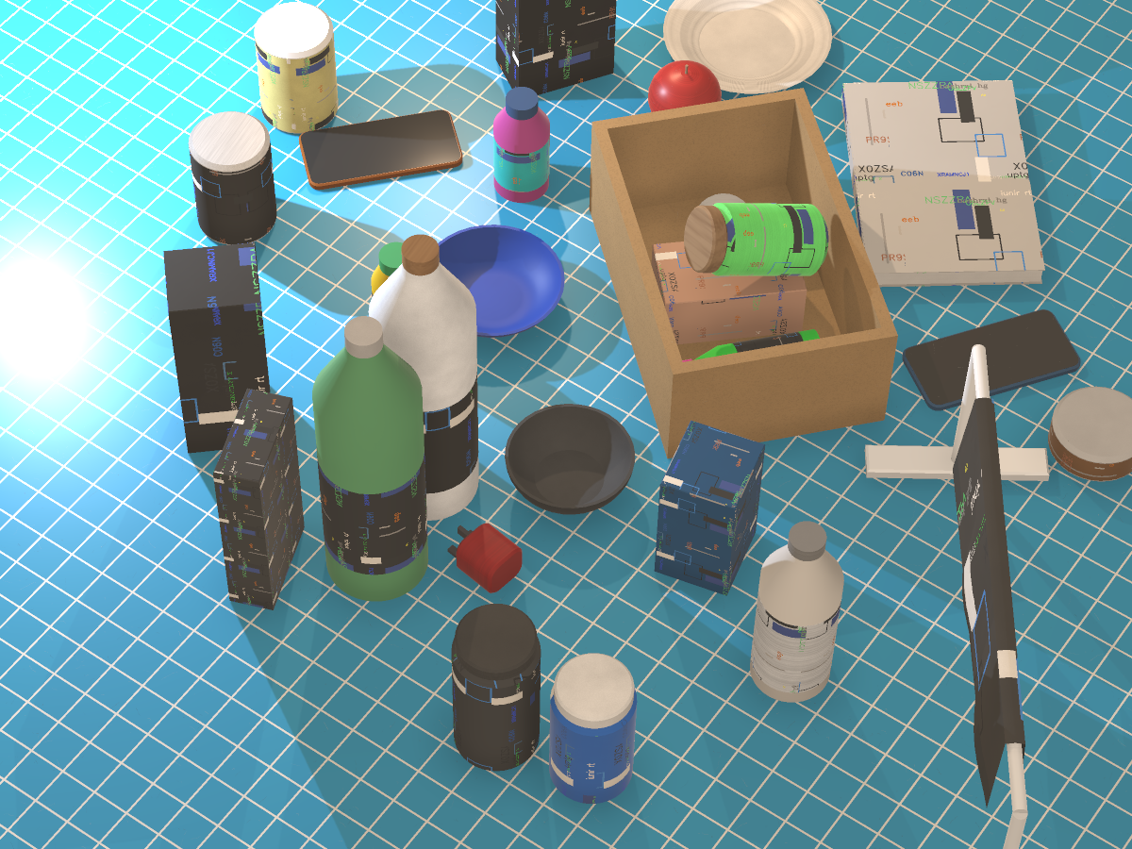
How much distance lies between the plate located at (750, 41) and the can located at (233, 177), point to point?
0.56 m
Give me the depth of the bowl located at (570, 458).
2.68 m
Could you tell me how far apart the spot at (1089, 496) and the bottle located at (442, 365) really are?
0.60 m
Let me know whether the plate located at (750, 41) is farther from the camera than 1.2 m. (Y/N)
Y
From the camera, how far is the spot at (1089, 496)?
2.66 m
